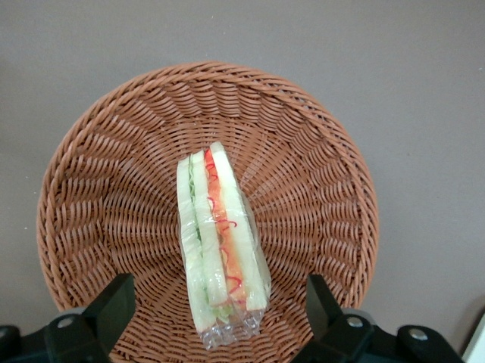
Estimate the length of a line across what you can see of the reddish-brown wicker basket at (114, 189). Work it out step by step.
Real span ≈ 28.9 cm
Edges: (38, 212), (377, 212)
Span in pixels = 377 - 38 = 339 px
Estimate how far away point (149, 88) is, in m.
0.236
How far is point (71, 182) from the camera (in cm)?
25.5
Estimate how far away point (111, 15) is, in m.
0.284
